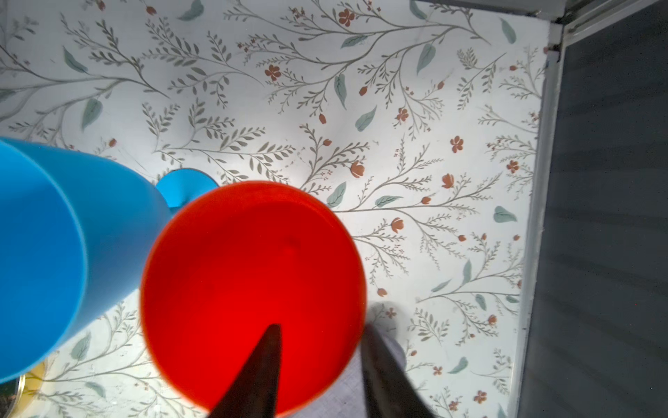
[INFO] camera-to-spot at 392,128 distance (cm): 25.6
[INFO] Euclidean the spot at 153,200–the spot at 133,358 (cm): 22.3
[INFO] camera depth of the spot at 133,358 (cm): 24.8
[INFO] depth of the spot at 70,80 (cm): 22.2
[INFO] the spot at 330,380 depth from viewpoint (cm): 9.2
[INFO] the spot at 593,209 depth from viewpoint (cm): 27.7
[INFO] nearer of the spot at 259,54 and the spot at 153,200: spot at 153,200
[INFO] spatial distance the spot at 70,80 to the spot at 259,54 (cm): 17.9
